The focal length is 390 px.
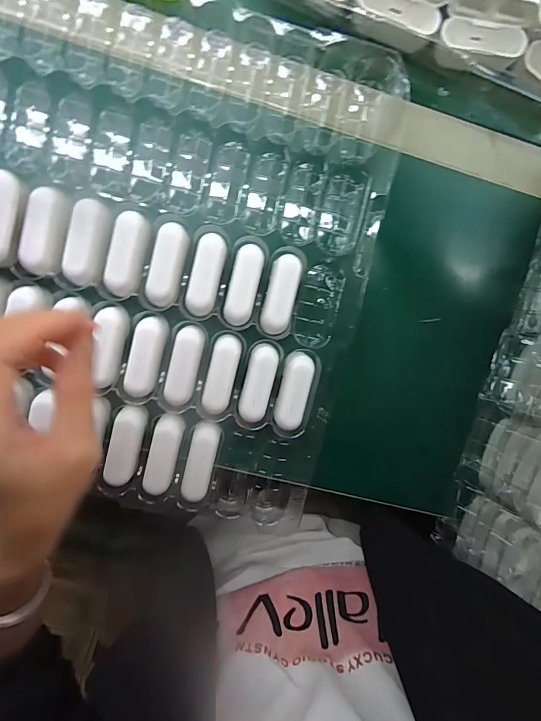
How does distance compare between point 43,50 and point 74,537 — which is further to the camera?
point 74,537

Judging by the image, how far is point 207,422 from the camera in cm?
31.6

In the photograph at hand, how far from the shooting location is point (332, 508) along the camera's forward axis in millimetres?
458

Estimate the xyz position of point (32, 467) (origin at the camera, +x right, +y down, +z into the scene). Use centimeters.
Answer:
(-11.6, 5.2, 18.8)

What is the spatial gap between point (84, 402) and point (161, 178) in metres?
0.199

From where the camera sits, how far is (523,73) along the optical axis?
312mm

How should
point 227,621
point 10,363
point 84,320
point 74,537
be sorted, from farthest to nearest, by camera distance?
point 74,537 > point 227,621 > point 84,320 > point 10,363

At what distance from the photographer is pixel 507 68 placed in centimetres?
31.3

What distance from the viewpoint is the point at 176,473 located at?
325 mm

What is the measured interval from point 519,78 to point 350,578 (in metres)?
0.423

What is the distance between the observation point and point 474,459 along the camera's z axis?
13.45 inches

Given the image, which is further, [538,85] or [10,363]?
[538,85]

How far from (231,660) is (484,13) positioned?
19.44 inches

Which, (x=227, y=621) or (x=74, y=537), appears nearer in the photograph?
(x=227, y=621)

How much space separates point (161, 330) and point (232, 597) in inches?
8.47

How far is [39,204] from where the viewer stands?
11.11 inches

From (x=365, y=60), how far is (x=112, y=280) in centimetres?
25.5

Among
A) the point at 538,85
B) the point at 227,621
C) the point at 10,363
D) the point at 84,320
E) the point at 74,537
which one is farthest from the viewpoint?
the point at 74,537

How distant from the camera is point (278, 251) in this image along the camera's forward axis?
0.314 m

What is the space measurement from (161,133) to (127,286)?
12.7 centimetres

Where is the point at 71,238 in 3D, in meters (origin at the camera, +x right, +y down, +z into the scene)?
(-0.148, -0.090, 0.287)

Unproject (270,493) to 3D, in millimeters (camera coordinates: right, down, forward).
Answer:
(0, 118, 343)

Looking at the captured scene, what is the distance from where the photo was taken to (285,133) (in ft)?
1.030
